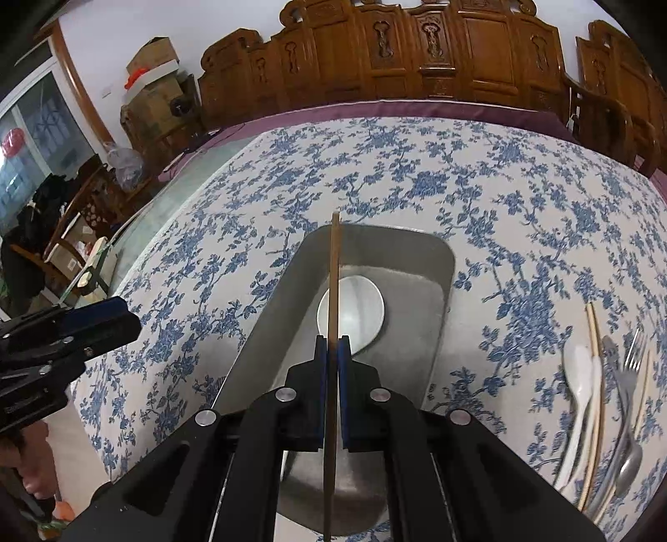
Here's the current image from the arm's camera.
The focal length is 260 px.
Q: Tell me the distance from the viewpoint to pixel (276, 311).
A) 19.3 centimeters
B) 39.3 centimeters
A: A) 19.3 centimeters
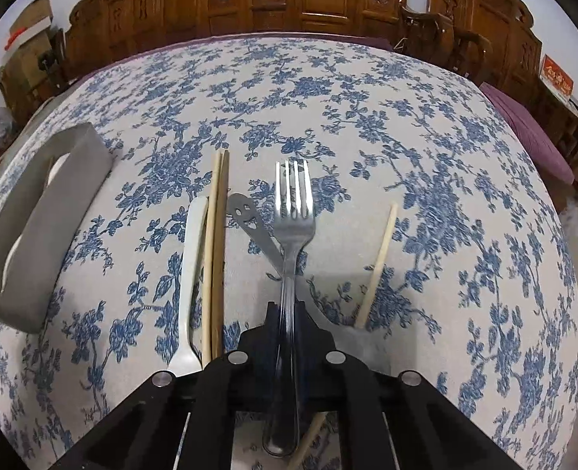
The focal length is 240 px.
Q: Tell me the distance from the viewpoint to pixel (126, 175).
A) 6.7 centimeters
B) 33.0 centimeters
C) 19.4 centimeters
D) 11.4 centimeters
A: C) 19.4 centimeters
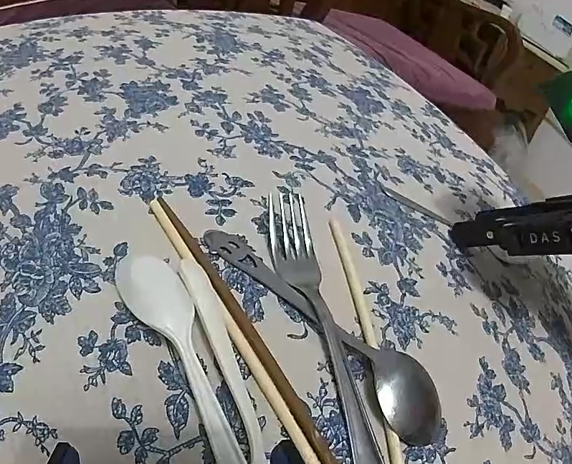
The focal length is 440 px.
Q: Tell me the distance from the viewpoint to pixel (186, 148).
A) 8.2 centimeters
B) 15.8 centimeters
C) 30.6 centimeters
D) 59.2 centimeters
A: C) 30.6 centimeters
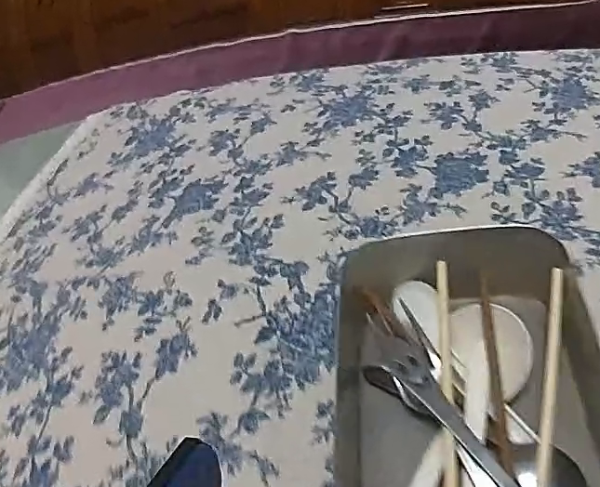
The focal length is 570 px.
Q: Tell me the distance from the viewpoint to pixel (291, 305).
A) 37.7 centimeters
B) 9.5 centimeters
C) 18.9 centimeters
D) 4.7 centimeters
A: A) 37.7 centimeters
